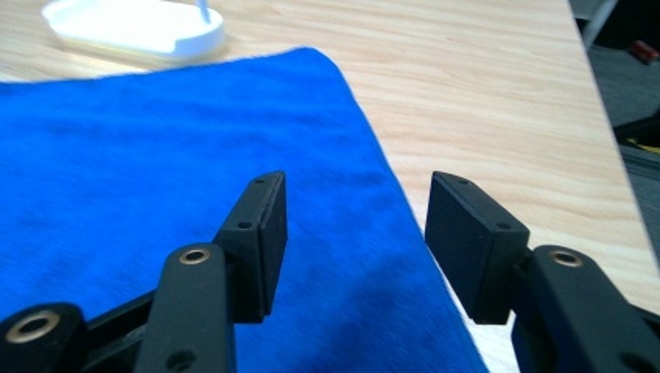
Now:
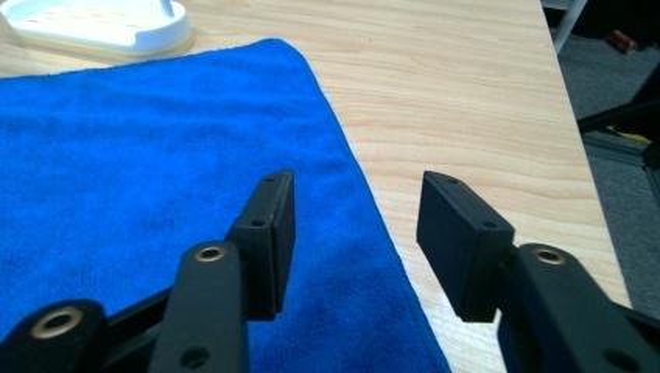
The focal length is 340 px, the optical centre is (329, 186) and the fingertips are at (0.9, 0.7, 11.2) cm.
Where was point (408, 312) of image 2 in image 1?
[452, 329]
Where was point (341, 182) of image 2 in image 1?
[379, 195]
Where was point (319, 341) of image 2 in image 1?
[365, 354]
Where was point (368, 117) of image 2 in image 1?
[403, 129]
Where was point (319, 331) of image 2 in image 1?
[364, 345]
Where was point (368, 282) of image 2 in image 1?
[411, 296]
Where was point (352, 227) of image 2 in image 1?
[393, 241]
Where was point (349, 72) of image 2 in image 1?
[382, 83]
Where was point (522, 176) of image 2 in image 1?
[561, 194]
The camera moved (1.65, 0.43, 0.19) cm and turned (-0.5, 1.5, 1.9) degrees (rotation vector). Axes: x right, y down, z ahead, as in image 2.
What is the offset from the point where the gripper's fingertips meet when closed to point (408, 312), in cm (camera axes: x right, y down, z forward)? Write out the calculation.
Match in image 1: (452, 329)
Lens distortion: small
With the camera's turn undone = (452, 329) rotated by (0.5, -1.5, -1.9) degrees = (446, 320)
Shift in x = 446 - 408 = 38 px
Pixels from centre = 446 - 329 = 117 px
Depth = (focal length × move right - pixels from centre × move ahead) / shift = (340 × 1.65 - 117 × 0.19) / 38 = (561 - 22.23) / 38 = 538.77 / 38 = 14.2 cm
Right of the camera = (x - centre x) × depth / focal length = (408 - 329) × 14.2 / 340 = 3.3 cm
Down from the camera = (y - centre y) × depth / focal length = (312 - 186) × 14.2 / 340 = 5.3 cm
Offset = (right, down, depth) - fingertips = (3.3, 5.3, 14.2) - (0.9, 0.7, 11.2) = (2.4, 4.6, 3.0) cm
If I closed now, would that point be between the fingertips? no
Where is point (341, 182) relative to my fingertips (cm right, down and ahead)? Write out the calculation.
Match in image 1: (379, 195)
Lens distortion: small
With the camera's turn undone = (379, 195) rotated by (0.5, -1.5, -1.9) degrees = (370, 190)
Shift in x = 370 - 341 = 29 px
Pixels from centre = 370 - 329 = 41 px
Depth = (focal length × move right - pixels from centre × move ahead) / shift = (340 × 1.65 - 41 × 0.19) / 29 = (561 - 7.79) / 29 = 553.21 / 29 = 19.1 cm
Right of the camera = (x - centre x) × depth / focal length = (341 - 329) × 19.1 / 340 = 0.7 cm
Down from the camera = (y - centre y) × depth / focal length = (182 - 186) × 19.1 / 340 = -0.2 cm
Offset = (right, down, depth) - fingertips = (0.7, -0.2, 19.1) - (0.9, 0.7, 11.2) = (-0.2, -0.9, 7.9) cm
If I closed now, would that point be between the fingertips? no
